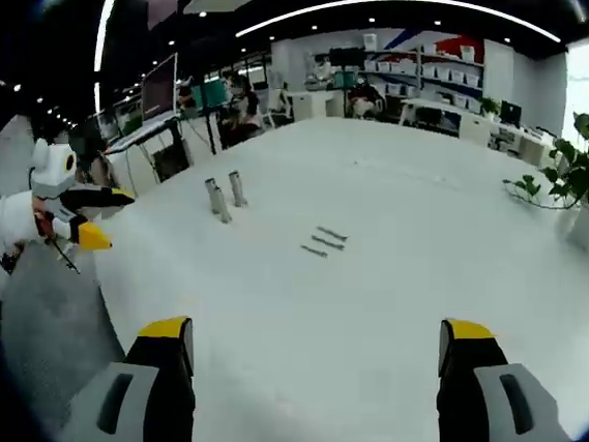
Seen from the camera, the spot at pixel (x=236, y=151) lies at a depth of 775 mm.
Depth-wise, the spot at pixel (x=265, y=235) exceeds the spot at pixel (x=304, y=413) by 209 mm.
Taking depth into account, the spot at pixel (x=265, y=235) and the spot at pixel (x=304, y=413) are 256 mm apart.
